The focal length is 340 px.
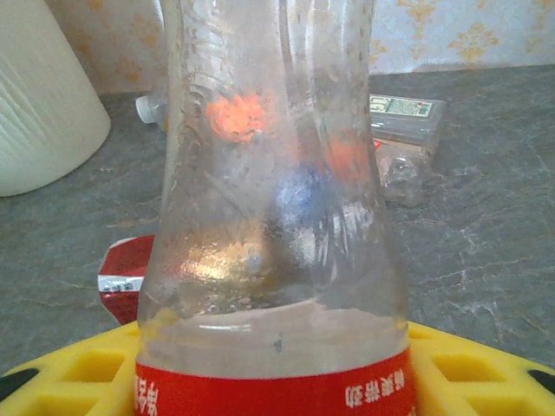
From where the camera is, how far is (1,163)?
1.434ft

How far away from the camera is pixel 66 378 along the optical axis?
6.1 centimetres

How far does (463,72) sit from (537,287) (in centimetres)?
34.1

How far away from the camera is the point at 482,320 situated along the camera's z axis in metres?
0.256

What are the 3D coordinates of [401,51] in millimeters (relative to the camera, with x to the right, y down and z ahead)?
(176, -224, 491)

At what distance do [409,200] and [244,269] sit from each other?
0.301 metres

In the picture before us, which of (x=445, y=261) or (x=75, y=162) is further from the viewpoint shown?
(x=75, y=162)

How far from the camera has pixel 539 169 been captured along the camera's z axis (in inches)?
13.42

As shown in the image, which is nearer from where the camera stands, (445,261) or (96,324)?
(445,261)

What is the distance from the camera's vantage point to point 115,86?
2.153 ft

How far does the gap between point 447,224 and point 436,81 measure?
26.2cm

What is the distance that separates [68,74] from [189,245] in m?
0.517

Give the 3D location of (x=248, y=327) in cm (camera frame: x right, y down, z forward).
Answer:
(-0.5, 1.9, 5.4)

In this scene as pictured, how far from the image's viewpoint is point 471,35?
455 mm

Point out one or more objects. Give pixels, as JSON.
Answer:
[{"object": "clear red-labelled bottle", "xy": [273, 217]}]

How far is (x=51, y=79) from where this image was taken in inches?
17.07

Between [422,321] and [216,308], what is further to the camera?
[422,321]

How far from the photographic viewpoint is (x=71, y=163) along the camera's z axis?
1.603 feet
